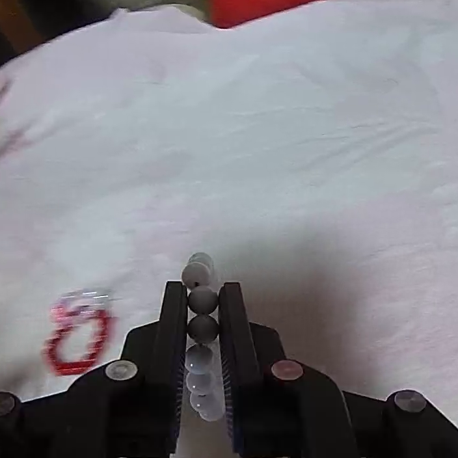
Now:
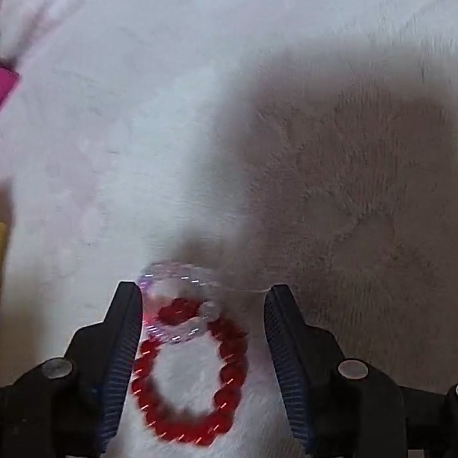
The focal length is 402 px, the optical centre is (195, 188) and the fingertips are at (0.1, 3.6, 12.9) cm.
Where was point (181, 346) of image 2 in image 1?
[76, 330]
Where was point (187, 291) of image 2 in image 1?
[87, 301]
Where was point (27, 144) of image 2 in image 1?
out of view
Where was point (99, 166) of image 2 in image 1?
[48, 240]
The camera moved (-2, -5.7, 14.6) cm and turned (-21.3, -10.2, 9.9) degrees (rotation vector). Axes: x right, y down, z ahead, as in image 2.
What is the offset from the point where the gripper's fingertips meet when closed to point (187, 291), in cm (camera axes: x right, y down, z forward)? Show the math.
Match in image 1: (87, 301)
Lens distortion: too large to triangulate
Estimated depth: about 15.3 cm
Right of the camera = (x - centre x) * depth / focal length = (187 - 195) * 15.3 / 402 = -0.3 cm
Down from the camera = (y - centre y) * depth / focal length = (291 - 188) * 15.3 / 402 = 3.9 cm
From the fingertips = (right, down, depth) - fingertips = (-0.3, 3.9, 15.3) - (0.1, 3.6, 12.9) = (-0.4, 0.3, 2.4) cm
If I closed now, would that point be between the fingertips? no
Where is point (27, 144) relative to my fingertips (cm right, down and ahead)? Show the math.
Match in image 1: out of view, so can't triangulate
Estimated depth: about 31.8 cm
Right of the camera: about -14.3 cm
Down from the camera: about -3.8 cm
From the fingertips = (right, down, depth) - fingertips = (-14.3, -3.8, 31.8) - (0.1, 3.6, 12.9) = (-14.4, -7.4, 18.9) cm
If I closed now, would that point be between the fingertips? no
